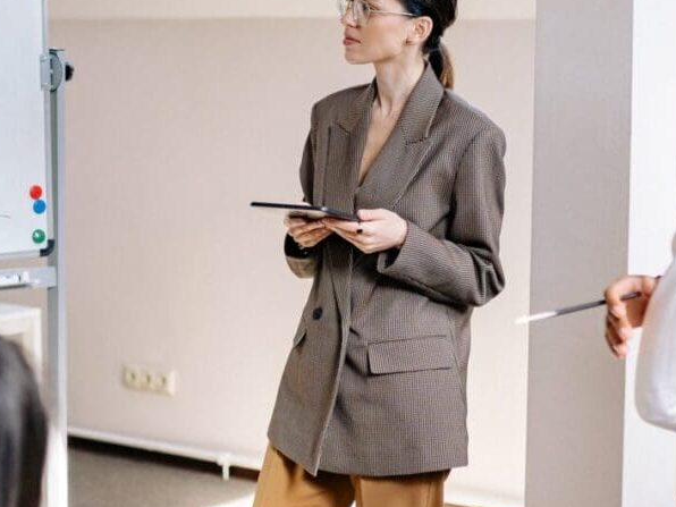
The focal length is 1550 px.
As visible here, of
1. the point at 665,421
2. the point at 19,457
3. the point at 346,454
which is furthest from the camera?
the point at 346,454

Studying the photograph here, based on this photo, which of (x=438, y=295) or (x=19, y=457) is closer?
(x=19, y=457)

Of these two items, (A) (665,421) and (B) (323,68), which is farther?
(B) (323,68)

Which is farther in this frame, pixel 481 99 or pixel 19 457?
pixel 481 99

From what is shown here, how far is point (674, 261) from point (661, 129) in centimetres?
78

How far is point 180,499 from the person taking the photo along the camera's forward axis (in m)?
4.99

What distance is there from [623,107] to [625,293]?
525 mm

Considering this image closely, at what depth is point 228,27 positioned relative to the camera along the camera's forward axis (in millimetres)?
5104

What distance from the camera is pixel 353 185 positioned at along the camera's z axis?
275cm

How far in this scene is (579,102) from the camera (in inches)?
103

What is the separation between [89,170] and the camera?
5546 mm

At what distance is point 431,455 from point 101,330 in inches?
121

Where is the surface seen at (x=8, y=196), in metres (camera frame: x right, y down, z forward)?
(-0.66, -0.11, 3.08)

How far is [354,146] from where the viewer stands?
277cm

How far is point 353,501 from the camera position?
2.91 metres

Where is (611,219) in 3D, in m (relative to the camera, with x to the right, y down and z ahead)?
(0.46, -0.06, 2.60)

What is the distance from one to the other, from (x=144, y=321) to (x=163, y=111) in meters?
0.74

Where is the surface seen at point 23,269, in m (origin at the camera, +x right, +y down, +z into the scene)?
(-0.62, 0.03, 3.04)

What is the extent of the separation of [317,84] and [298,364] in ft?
7.33

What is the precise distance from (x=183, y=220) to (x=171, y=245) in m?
0.10

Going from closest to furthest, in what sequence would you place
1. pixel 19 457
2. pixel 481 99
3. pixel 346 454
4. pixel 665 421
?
pixel 19 457 → pixel 665 421 → pixel 346 454 → pixel 481 99

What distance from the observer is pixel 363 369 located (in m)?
2.69

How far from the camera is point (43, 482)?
1180mm
